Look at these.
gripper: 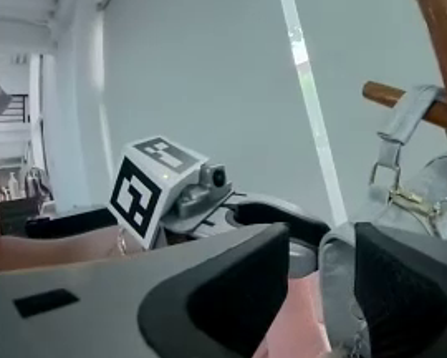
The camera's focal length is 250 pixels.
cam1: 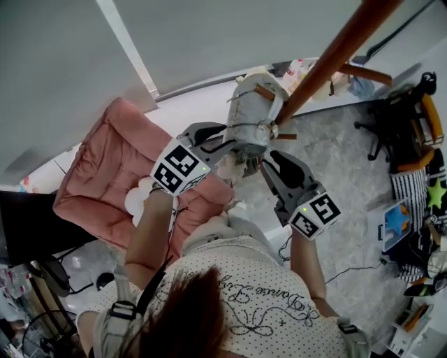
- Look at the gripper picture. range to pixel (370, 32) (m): 0.48
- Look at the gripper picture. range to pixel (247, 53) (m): 0.80
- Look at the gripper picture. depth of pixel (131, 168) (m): 0.23
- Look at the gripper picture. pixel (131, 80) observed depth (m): 1.52
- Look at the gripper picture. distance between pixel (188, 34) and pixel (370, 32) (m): 0.82
